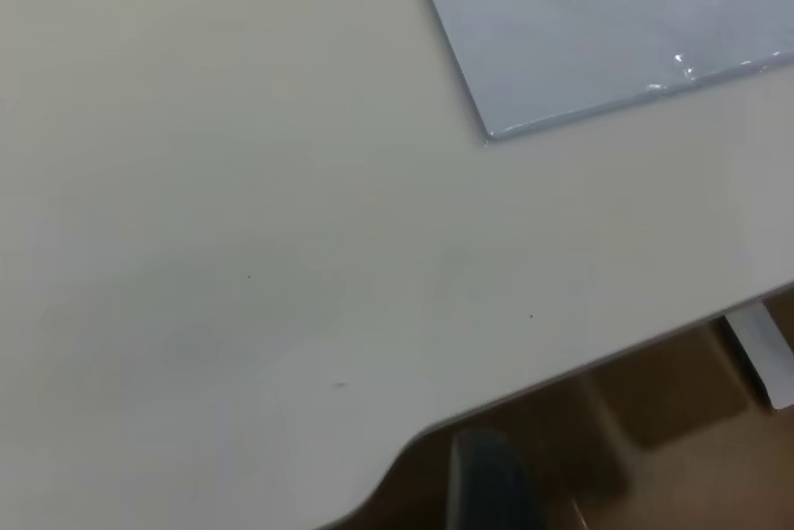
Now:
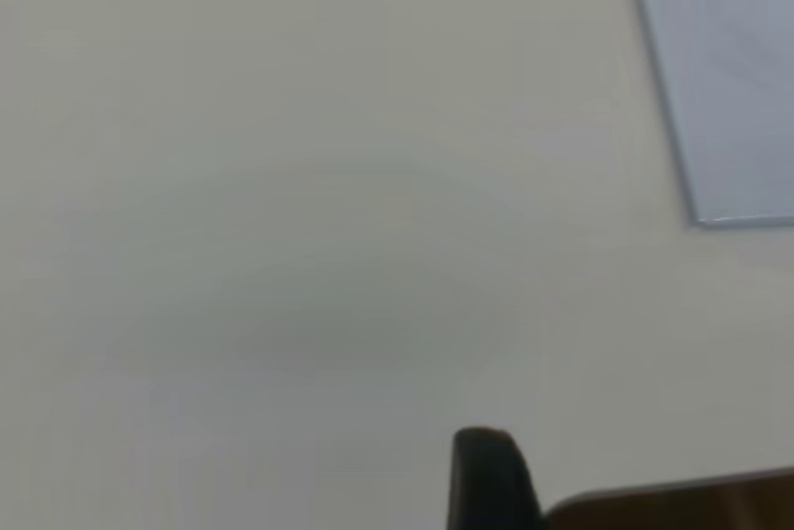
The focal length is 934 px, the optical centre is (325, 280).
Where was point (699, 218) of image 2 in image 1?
[489, 132]
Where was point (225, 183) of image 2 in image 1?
[3, 194]
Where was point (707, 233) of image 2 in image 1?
[496, 148]
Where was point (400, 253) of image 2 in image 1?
[205, 230]
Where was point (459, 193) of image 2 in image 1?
[252, 156]
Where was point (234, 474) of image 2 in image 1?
[81, 498]
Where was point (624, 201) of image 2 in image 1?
[414, 132]
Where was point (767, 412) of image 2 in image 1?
[581, 309]
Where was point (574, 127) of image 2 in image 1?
[351, 67]
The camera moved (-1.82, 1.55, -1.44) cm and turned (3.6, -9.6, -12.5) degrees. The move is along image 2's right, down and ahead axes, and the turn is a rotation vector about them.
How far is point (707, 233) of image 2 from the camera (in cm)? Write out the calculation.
Match in image 1: (496, 148)
Lens distortion: small
Corrected for the turn = (496, 148) rotated by (-3.6, 9.6, 12.5) degrees = (681, 261)
Disparity in y = 261 - 233 = 28 px
Pixels from centre = 261 - 280 = -19 px
Depth = (focal length * move down - pixels from centre * move ahead) / disparity = (934 * 1.55 - (-19) * (-1.44)) / 28 = (1447.7 - 27.36) / 28 = 1420.34 / 28 = 50.7 cm
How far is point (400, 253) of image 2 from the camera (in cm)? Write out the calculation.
Match in image 1: (205, 230)
Lens distortion: small
Corrected for the turn = (205, 230) rotated by (-3.6, 9.6, 12.5) degrees = (368, 281)
Disparity in x = 368 - 400 = -32 px
Pixels from centre = 368 - 325 = 43 px
Depth = (focal length * move right - pixels from centre * move ahead) / disparity = (934 * (-1.82) - 43 * (-1.44)) / (-32) = (-1699.88 - (-61.92)) / (-32) = -1637.96 / (-32) = 51.2 cm
